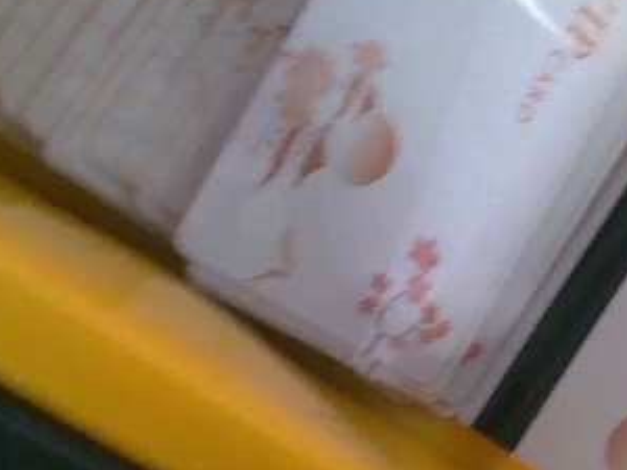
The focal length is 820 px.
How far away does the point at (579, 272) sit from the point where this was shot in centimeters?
~15.0 cm.
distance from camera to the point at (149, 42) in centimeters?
~13.3 cm.
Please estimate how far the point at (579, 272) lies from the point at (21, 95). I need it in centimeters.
~9.9 cm.
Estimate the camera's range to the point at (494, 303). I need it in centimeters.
~14.4 cm.
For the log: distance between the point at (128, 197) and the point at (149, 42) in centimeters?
~2.4 cm.
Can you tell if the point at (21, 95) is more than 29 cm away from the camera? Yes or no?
No.
